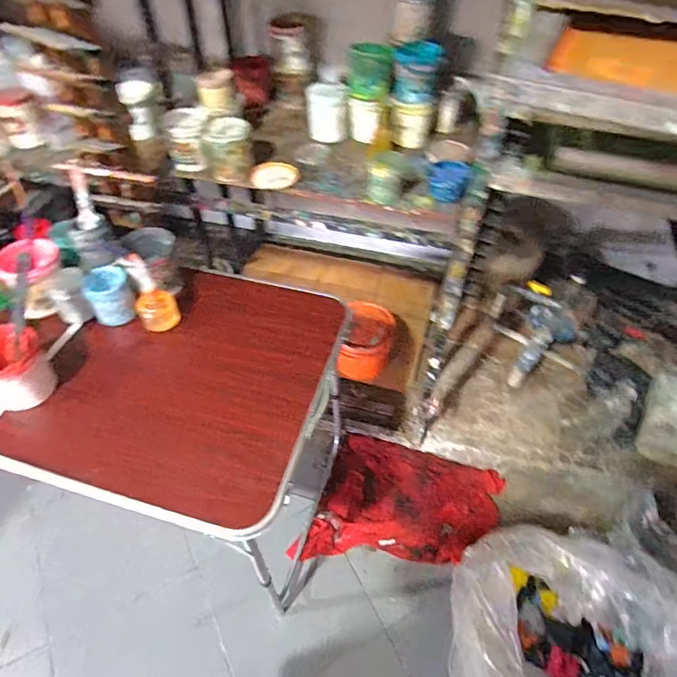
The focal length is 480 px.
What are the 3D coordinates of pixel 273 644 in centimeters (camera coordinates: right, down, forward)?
(-17.7, 82.8, 130.1)

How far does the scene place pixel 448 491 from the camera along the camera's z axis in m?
1.487

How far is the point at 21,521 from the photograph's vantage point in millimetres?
1506

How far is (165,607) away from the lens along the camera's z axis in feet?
4.353

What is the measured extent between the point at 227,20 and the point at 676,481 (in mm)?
1983

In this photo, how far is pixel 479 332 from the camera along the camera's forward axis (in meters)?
1.764

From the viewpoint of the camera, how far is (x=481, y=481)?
1.535 m

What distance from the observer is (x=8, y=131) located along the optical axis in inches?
56.57

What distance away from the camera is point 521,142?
80.9cm

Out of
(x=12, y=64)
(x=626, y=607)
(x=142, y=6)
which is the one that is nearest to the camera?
(x=626, y=607)

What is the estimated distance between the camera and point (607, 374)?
5.263 feet

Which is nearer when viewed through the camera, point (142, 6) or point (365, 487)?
point (142, 6)

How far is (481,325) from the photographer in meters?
1.767

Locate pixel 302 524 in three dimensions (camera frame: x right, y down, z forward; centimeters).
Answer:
(-11.0, 56.2, 145.3)

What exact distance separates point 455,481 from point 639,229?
44.75 inches

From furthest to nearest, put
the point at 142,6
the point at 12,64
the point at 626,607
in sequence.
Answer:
the point at 12,64 > the point at 142,6 > the point at 626,607

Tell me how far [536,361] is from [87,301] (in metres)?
1.301

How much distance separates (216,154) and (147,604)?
1.259m

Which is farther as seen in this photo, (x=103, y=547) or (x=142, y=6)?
(x=103, y=547)

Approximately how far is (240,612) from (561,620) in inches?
32.36

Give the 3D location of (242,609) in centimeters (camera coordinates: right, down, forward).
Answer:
(-26.7, 75.3, 133.5)

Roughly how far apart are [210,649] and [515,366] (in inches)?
48.88

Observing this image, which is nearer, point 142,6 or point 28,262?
point 28,262
